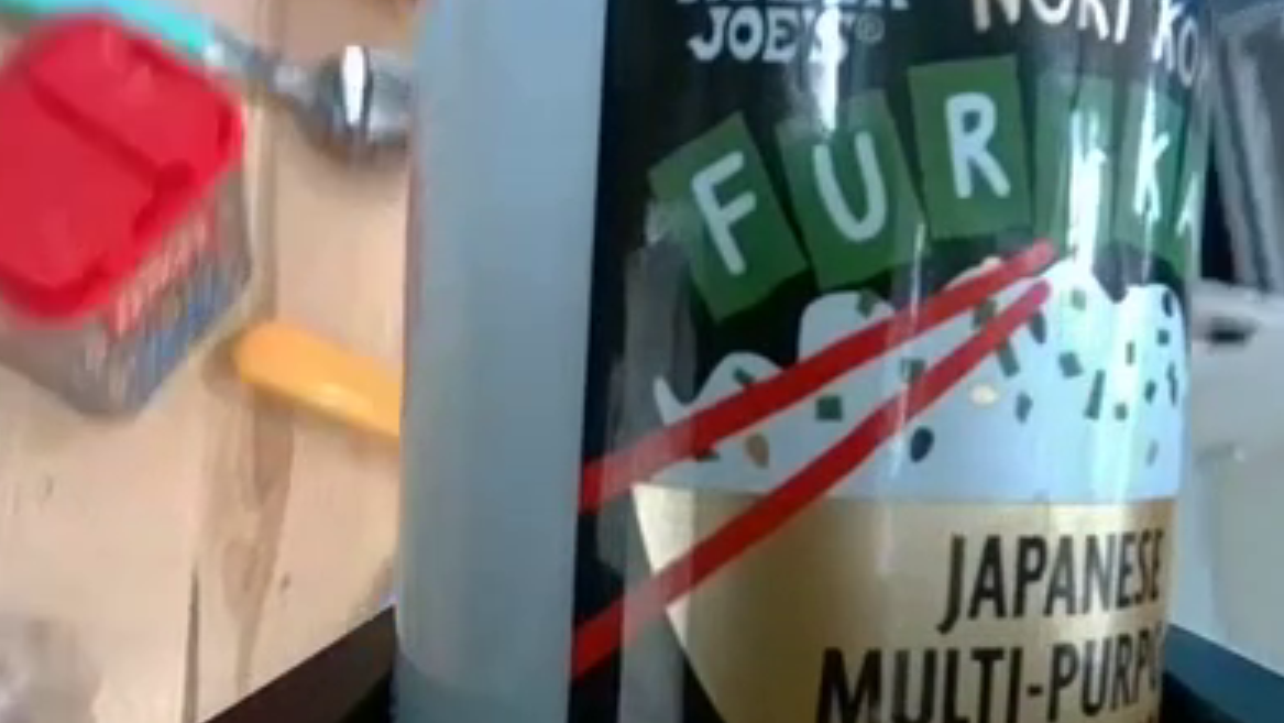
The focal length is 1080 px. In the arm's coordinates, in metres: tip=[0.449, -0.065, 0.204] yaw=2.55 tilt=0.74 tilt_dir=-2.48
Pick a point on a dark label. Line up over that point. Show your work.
Dark label: pixel (813, 510)
Where the gripper would land: (764, 653)
Error right in the picture ≈ -0.014 m, after correcting for the viewing angle (in raw pixels, the point is right of the landing spot)
Error up in the picture ≈ 0.000 m
Picture right, in the arm's axes = (cos(yaw), sin(yaw)) = (cos(2.55), sin(2.55)) = (-0.830, 0.558)
Picture up, in the arm's axes = (-sin(yaw), cos(yaw)) = (-0.558, -0.830)
Move = error right × picture right + error up × picture up = -0.014 × (-0.830, 0.558) + 0.000 × (-0.558, -0.830) = (0.012, -0.008) m
Goal = tip + move = (0.449, -0.065) + (0.012, -0.008) = (0.461, -0.073) m
Distance to move = √(0.012² + (-0.008)²) = 0.014 m
Lined up before moving (within 0.02 m)? 0.014 < 0.02, so yes
